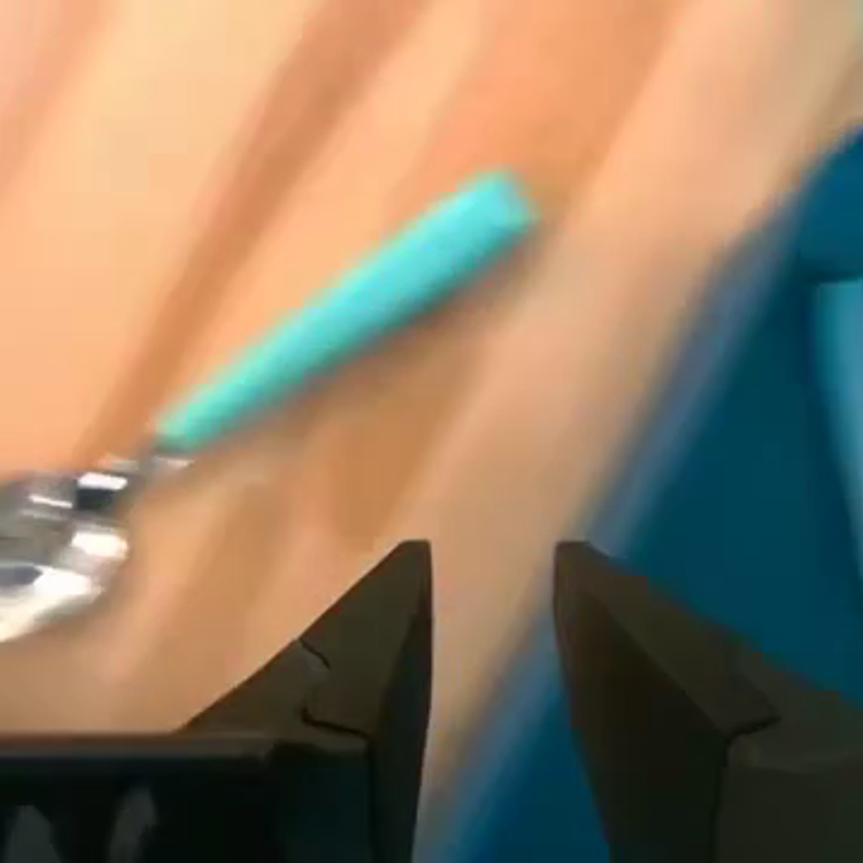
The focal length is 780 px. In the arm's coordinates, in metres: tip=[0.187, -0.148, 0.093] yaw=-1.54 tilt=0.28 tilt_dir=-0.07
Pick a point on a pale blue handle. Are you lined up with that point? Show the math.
Pale blue handle: at (861, 360)
Spot straight below the gripper: (452, 482)
Error right in the picture ≈ 0.108 m
Error up in the picture ≈ 0.033 m
Picture right, in the arm's axes = (cos(yaw), sin(yaw)) = (cos(-1.54), sin(-1.54)) = (0.031, -1.000)
Picture up, in the arm's axes = (-sin(yaw), cos(yaw)) = (1.000, 0.031)
Move = error right × picture right + error up × picture up = 0.108 × (0.031, -1.000) + 0.033 × (1.000, 0.031) = (0.036, -0.107) m
Target = tip + move = (0.187, -0.148) + (0.036, -0.107) = (0.223, -0.255) m
Distance to move = √(0.036² + (-0.107)²) = 0.113 m
Lined up (within 0.02 m)? 0.113 ≥ 0.02, so no
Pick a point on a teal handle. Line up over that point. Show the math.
Teal handle: at (442, 250)
Spot straight below the gripper: (452, 482)
Error right in the picture ≈ -0.003 m
Error up in the picture ≈ 0.062 m
Picture right, in the arm's axes = (cos(yaw), sin(yaw)) = (cos(-1.54), sin(-1.54)) = (0.031, -1.000)
Picture up, in the arm's axes = (-sin(yaw), cos(yaw)) = (1.000, 0.031)
Move = error right × picture right + error up × picture up = -0.003 × (0.031, -1.000) + 0.062 × (1.000, 0.031) = (0.062, 0.005) m
Target = tip + move = (0.187, -0.148) + (0.062, 0.005) = (0.249, -0.143) m
Distance to move = √(0.062² + 0.005²) = 0.062 m
Lined up before moving (within 0.02 m)? 0.062 ≥ 0.02, so no
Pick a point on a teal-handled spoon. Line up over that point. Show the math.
Teal-handled spoon: at (15, 562)
Spot straight below the gripper: (452, 482)
Error right in the picture ≈ -0.119 m
Error up in the picture ≈ -0.020 m
Picture right, in the arm's axes = (cos(yaw), sin(yaw)) = (cos(-1.54), sin(-1.54)) = (0.031, -1.000)
Picture up, in the arm's axes = (-sin(yaw), cos(yaw)) = (1.000, 0.031)
Move = error right × picture right + error up × picture up = -0.119 × (0.031, -1.000) + (-0.020) × (1.000, 0.031) = (-0.024, 0.118) m
Target = tip + move = (0.187, -0.148) + (-0.024, 0.118) = (0.163, -0.030) m
Distance to move = √((-0.024)² + 0.118²) = 0.120 m
Lined up before moving (within 0.02 m)? 0.120 ≥ 0.02, so no
